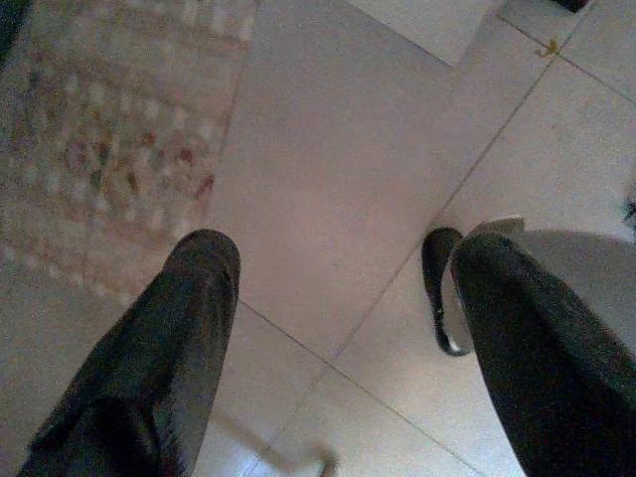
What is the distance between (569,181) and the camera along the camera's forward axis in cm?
56.0

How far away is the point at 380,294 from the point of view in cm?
62.3

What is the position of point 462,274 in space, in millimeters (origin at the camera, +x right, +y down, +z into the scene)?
(35, 9, 101)

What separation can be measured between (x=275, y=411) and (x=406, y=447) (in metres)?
0.223

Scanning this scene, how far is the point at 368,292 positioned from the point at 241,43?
1.403 ft

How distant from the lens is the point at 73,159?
680 mm

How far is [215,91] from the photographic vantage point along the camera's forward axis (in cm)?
62.6

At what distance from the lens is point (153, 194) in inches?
26.27

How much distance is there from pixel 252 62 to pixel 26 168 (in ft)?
1.462

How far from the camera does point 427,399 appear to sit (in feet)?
2.077

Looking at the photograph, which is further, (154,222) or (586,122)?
(154,222)

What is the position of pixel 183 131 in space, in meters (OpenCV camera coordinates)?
(-0.223, -0.171, 0.644)

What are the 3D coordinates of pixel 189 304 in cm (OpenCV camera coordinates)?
(-2.3, 1.1, 6.9)

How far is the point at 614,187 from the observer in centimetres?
55.2

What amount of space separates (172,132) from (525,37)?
1.763 ft

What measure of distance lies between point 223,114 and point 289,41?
0.492 ft

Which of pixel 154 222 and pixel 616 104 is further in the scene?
pixel 154 222

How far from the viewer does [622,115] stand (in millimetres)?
538

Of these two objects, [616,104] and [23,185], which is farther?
[23,185]

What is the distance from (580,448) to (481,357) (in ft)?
0.105

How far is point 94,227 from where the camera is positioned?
2.274ft
